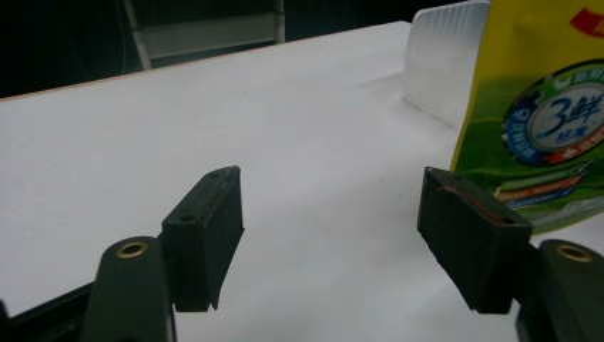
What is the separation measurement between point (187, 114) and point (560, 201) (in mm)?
321

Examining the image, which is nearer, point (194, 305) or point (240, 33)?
point (194, 305)

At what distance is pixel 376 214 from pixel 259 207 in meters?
0.088

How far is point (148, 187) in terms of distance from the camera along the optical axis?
248mm

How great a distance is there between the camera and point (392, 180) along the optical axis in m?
0.261

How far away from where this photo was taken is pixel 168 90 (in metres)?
0.374

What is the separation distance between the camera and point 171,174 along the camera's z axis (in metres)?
0.260

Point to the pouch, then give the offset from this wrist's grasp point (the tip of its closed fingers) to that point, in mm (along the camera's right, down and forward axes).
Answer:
(542, 114), offset (95, -32, 20)

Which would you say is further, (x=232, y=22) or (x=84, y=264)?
(x=232, y=22)

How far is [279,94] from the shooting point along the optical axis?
0.372 m

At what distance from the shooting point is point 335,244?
0.691ft

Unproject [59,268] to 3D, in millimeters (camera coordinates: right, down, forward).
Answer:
(-151, 61, 191)

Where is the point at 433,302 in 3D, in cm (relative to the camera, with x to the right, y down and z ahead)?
(7.8, 7.8, 18.1)

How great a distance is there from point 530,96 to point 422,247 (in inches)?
4.64

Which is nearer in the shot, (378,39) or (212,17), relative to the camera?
(378,39)

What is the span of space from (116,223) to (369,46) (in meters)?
0.452

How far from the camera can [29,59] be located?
1331mm

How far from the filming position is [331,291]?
185mm
